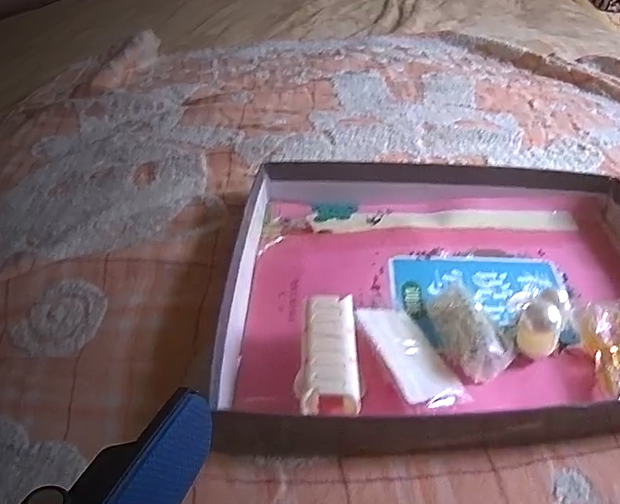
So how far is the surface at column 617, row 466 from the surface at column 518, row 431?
Roughly 2.6 inches.
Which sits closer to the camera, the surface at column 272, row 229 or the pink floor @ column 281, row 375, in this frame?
The pink floor @ column 281, row 375.
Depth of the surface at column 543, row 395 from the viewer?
Roughly 10.6 inches.
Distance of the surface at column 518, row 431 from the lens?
Roughly 9.4 inches.
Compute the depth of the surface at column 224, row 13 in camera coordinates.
Roughly 37.0 inches.
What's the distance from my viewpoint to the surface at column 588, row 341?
Roughly 11.1 inches.
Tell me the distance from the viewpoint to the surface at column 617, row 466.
Roughly 9.0 inches.
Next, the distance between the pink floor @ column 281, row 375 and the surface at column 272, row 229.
Roughly 5.3 inches.
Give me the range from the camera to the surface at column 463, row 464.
Roughly 9.6 inches.
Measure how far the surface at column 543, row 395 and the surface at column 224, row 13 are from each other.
Roughly 36.1 inches.
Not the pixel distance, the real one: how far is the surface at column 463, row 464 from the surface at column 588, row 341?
Roughly 4.4 inches.
